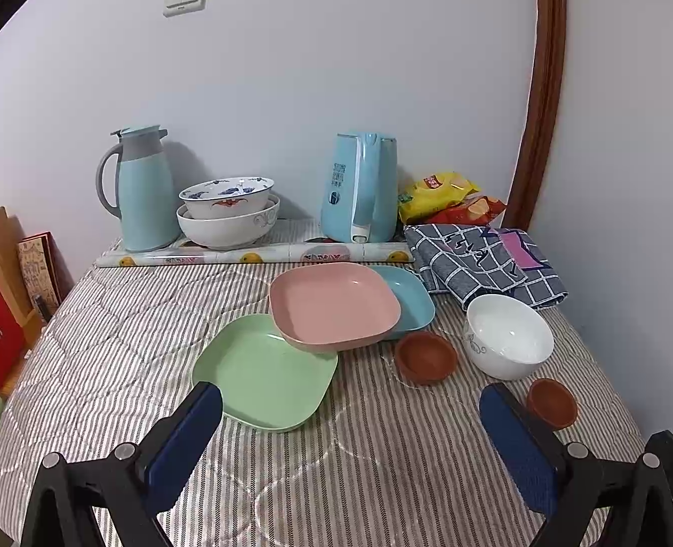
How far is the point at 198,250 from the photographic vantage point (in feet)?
1.67

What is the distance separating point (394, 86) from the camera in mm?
552

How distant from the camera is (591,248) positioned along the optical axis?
0.48 m

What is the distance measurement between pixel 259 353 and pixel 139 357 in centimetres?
16.6

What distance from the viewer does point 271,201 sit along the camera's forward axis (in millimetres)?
584

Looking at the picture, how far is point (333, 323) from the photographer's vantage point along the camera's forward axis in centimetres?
35.4

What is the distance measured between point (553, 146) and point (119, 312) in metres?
0.95

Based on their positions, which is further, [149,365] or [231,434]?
[149,365]

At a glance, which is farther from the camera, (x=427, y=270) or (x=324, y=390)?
(x=427, y=270)

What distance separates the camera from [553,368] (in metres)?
0.34

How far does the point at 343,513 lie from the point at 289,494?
50 millimetres

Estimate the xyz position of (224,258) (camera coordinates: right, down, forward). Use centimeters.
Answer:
(-19.0, -2.7, 49.6)

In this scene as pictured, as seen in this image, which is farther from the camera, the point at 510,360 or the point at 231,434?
the point at 510,360

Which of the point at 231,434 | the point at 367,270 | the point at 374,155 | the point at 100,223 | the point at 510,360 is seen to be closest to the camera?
the point at 231,434

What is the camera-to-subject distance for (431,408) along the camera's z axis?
297mm

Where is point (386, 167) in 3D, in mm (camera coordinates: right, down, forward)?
(85, -186, 511)

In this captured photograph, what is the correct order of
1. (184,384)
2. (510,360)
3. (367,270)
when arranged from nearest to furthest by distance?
1. (510,360)
2. (184,384)
3. (367,270)

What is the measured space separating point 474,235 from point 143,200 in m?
0.61

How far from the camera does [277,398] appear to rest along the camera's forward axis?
0.30m

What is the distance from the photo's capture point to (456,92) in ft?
1.84

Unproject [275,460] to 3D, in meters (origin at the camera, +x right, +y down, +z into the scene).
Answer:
(-0.059, 0.170, 0.241)

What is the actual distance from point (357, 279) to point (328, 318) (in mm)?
71

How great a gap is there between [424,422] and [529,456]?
242 mm
